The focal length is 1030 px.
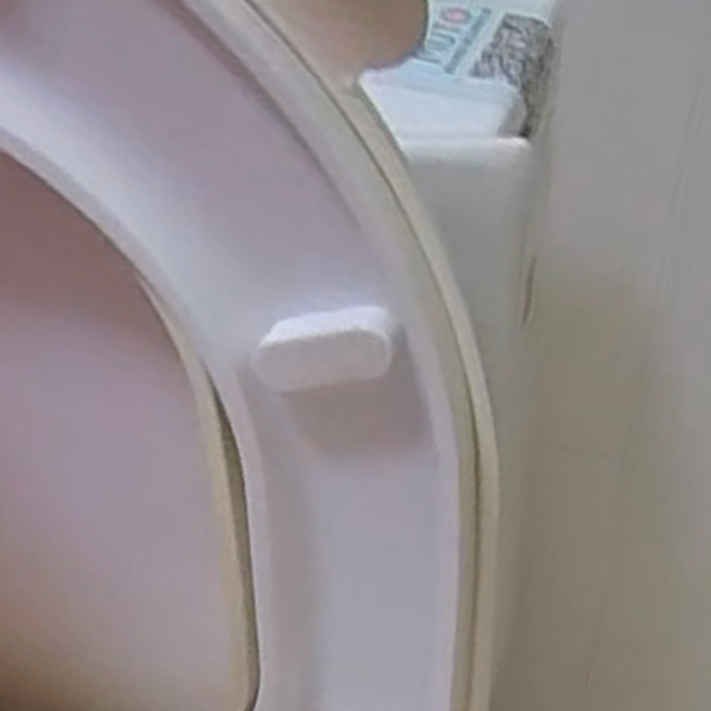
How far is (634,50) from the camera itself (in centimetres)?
49.8

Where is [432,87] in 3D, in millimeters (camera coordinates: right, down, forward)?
(25, -81, 338)

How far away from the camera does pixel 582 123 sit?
54.9 centimetres

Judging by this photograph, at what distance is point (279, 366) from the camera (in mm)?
287

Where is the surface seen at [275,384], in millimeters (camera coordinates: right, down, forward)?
(-21, 9, 291)

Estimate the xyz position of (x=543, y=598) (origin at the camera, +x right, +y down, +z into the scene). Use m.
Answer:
(0.156, 0.201, 0.822)

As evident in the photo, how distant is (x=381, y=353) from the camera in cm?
27.4

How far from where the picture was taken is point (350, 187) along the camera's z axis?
26.6 centimetres

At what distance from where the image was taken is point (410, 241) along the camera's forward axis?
0.895 ft

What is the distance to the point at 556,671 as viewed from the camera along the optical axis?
83.8 centimetres

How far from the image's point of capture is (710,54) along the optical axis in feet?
1.573

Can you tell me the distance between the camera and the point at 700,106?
506 mm
